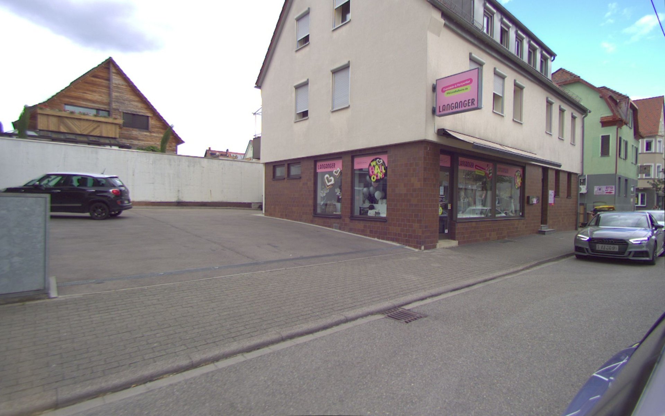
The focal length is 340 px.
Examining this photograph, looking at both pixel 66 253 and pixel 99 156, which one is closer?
pixel 66 253

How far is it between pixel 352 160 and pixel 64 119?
2210 cm

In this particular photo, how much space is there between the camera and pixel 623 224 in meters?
9.70

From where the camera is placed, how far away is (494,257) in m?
9.26

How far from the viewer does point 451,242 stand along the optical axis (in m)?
10.9

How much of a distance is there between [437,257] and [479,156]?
5.18 m

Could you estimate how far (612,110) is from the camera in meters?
27.0

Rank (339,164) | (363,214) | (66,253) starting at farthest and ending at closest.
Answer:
(339,164) → (363,214) → (66,253)

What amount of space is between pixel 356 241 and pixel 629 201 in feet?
102

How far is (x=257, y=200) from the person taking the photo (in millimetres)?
23881

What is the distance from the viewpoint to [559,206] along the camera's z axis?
17.6 metres

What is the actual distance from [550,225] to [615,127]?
55.6 feet

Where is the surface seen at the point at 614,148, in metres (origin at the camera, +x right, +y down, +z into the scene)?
(22.36, -4.15, 26.87)

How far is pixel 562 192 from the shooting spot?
17.9m

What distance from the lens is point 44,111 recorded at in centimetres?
2248

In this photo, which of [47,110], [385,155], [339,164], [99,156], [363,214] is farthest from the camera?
[47,110]

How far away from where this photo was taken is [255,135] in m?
18.5

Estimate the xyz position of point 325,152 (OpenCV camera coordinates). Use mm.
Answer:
(-108, -1909, 13154)

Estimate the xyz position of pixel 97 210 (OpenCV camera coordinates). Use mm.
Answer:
(-8406, 219, 12558)

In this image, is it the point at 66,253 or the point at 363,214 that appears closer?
the point at 66,253

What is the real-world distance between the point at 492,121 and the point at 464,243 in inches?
176

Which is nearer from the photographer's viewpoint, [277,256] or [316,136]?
[277,256]

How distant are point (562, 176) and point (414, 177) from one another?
40.2 ft
